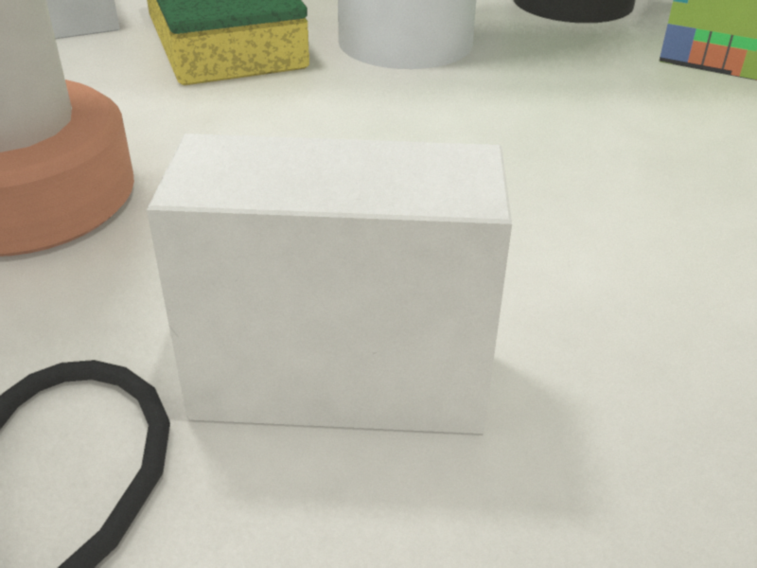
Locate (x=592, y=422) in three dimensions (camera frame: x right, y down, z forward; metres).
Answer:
(0.063, 0.041, 0.243)

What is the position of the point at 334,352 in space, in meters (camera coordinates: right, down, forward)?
(-0.012, 0.018, 0.221)

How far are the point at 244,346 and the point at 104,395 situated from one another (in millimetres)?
57

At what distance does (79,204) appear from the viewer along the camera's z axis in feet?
0.991

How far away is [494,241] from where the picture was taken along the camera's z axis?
19.6 centimetres

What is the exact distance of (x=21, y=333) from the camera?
0.270 meters

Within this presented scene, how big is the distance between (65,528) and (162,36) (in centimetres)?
30.5

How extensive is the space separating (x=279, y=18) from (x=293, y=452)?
10.11 inches

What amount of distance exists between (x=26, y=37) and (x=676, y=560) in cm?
25.8

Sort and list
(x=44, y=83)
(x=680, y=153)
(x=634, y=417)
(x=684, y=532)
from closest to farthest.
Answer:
(x=684, y=532) < (x=634, y=417) < (x=44, y=83) < (x=680, y=153)

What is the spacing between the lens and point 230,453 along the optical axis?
232mm

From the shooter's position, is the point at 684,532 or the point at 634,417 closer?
the point at 684,532

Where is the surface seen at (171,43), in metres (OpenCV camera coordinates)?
(-0.102, -0.119, 0.405)

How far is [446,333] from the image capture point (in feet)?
0.704

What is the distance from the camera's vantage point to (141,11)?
0.498 metres

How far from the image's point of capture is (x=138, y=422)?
0.789 feet

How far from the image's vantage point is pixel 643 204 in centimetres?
33.7

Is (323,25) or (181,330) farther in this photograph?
(323,25)

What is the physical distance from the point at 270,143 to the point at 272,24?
0.218 metres

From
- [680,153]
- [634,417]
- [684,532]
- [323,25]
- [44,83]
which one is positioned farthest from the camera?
[323,25]

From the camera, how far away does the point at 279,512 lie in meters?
0.217

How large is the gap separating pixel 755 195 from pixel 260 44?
0.244m
